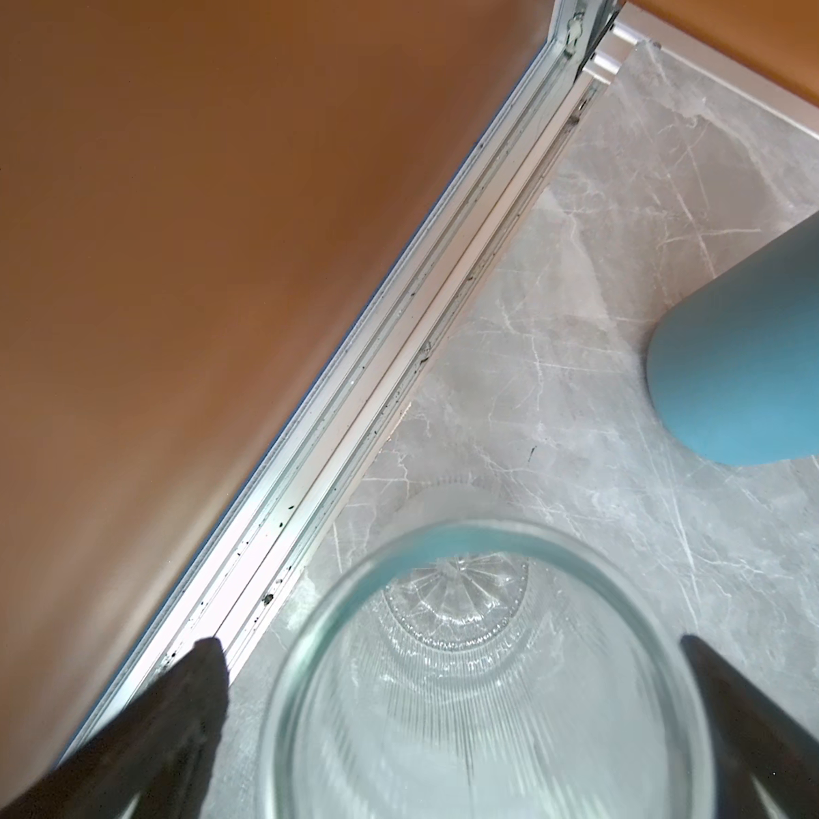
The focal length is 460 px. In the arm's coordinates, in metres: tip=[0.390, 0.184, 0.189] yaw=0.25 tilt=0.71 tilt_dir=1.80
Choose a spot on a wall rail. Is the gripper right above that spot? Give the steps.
Wall rail: at (393, 396)
Where the gripper would land: (443, 573)
Offset right in the image ≈ -0.031 m
Offset up in the image ≈ 0.098 m
Image right, in the arm's axes = (cos(yaw), sin(yaw)) = (cos(0.25), sin(0.25)) = (0.969, 0.247)
Image up, in the arm's axes = (-sin(yaw), cos(yaw)) = (-0.247, 0.969)
Move = offset right × image right + offset up × image up = -0.031 × (0.969, 0.247) + 0.098 × (-0.247, 0.969) = (-0.054, 0.087) m
New position = tip + move = (0.390, 0.184) + (-0.054, 0.087) = (0.336, 0.271) m
Length of the move = √((-0.054)² + 0.087²) = 0.102 m
Lined up (within 0.02 m)? 0.102 ≥ 0.02, so no
